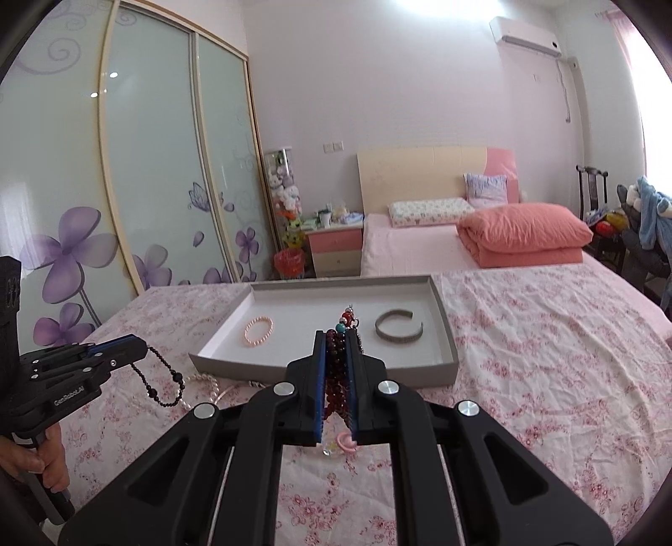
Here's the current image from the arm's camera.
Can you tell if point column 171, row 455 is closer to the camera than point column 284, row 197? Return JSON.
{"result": true}
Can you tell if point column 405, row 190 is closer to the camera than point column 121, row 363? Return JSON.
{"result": false}
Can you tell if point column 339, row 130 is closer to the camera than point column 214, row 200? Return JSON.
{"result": false}
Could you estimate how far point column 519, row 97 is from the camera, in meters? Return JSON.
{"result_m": 1.6}
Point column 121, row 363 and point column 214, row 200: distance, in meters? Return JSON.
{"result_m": 1.6}
